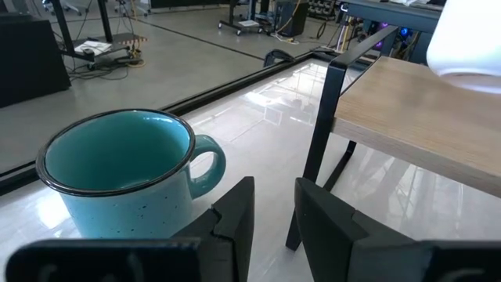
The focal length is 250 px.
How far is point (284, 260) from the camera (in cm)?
24.3
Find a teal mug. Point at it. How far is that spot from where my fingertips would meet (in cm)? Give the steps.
Where the fingertips would meet: pixel (276, 187), depth ≈ 11.0 cm
Teal mug: pixel (125, 172), depth ≈ 25.0 cm
Forward = object depth − fingertip depth = 25.0 − 11.0 = 14.0 cm
Right of the fingertips ≈ -13.6 cm
Down from the fingertips ≈ 1.0 cm
Total distance = √(forward² + right² + down²) = √(14.0² + (-13.6)² + 1.0²) = 19.5 cm
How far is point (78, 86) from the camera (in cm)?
195.7
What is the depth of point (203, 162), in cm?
32.1
